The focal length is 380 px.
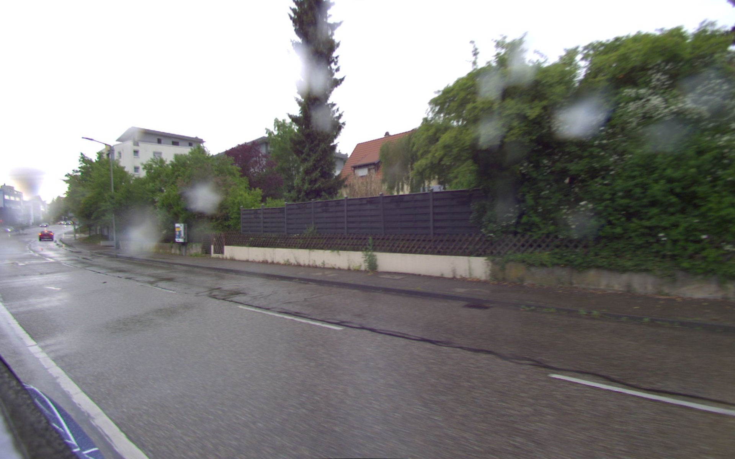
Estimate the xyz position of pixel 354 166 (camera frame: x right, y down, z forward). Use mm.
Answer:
(-738, -6188, 39103)

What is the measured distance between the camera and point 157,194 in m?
24.7

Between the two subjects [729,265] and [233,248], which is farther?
[233,248]

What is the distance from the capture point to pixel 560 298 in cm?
853

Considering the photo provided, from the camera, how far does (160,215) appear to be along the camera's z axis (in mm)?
24720

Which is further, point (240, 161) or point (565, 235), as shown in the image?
point (240, 161)

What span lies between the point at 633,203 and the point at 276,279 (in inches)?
380

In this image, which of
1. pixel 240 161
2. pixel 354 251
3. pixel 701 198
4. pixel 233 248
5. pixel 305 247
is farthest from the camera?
pixel 240 161

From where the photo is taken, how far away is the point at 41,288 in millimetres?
11590

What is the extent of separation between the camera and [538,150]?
29.9 feet

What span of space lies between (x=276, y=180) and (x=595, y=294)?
30.5 metres

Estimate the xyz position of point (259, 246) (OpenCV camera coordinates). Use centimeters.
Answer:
(-456, 77, 1703)

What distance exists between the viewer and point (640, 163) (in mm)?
7466

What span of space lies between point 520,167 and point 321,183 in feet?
35.1

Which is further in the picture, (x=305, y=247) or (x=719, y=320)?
(x=305, y=247)

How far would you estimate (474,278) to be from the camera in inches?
392

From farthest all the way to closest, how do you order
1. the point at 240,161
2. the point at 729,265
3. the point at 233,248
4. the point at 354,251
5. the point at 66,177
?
the point at 66,177
the point at 240,161
the point at 233,248
the point at 354,251
the point at 729,265

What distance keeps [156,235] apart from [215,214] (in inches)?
337

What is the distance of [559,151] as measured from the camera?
30.1 ft

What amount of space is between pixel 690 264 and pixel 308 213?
12091 mm

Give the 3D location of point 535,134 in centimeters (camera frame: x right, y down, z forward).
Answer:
(388, -203, 853)

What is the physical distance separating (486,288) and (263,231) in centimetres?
1164

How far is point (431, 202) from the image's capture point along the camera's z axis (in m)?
11.6
